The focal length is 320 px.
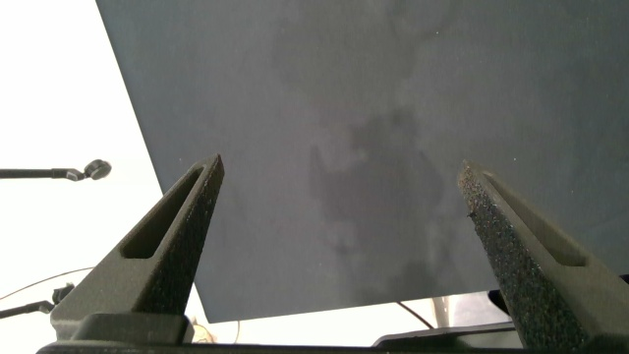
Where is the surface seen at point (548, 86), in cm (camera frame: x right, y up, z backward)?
(20.3, 7.8, -27.3)

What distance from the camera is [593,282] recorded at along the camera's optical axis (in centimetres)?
7.3

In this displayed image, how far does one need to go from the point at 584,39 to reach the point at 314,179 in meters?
0.260

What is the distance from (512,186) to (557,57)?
115 mm

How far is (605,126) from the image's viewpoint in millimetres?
271

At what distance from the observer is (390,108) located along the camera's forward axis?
0.989ft

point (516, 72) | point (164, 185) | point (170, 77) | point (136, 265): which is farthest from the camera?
point (164, 185)

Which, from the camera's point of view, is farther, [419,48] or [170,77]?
[170,77]

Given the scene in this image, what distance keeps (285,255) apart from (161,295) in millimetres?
285

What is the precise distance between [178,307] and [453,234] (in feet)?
0.951

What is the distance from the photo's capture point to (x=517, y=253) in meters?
0.087

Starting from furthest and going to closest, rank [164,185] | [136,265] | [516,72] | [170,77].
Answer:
[164,185] > [170,77] > [516,72] > [136,265]

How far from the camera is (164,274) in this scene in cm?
7.6

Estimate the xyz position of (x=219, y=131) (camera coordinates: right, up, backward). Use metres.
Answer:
(-0.100, 0.048, -0.338)

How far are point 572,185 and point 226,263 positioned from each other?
35.7cm

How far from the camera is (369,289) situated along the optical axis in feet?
1.125

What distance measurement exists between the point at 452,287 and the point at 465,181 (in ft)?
0.792

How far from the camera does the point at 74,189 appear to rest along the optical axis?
1294mm

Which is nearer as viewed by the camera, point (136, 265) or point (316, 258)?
point (136, 265)

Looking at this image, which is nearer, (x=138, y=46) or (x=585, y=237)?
(x=585, y=237)

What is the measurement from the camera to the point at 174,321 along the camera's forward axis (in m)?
0.065

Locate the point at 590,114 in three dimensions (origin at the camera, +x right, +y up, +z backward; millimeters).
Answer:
(237, 53, -271)

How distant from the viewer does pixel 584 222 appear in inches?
11.38
